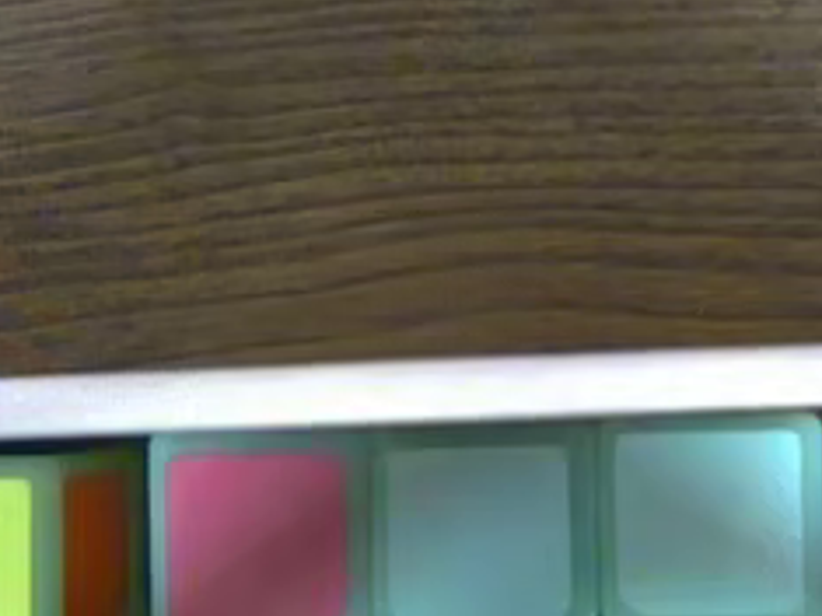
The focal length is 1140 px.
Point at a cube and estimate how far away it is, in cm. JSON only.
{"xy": [484, 540], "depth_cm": 9.3}
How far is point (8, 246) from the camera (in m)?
0.155
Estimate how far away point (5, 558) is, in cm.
9.5
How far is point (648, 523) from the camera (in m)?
0.093
